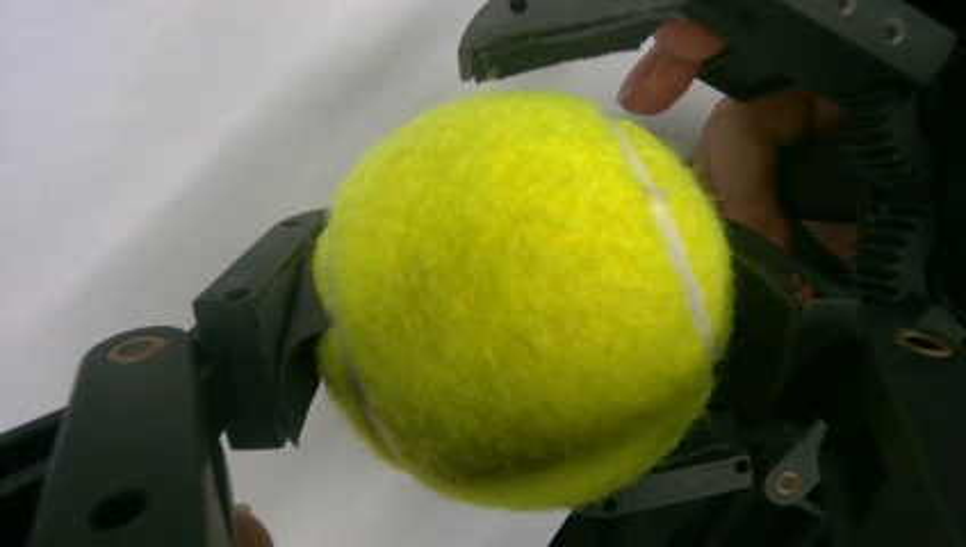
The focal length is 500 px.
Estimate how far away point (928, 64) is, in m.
0.090
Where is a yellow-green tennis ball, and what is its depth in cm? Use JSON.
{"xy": [525, 258], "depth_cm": 5.2}
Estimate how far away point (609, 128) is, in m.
0.061
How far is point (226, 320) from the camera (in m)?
0.067
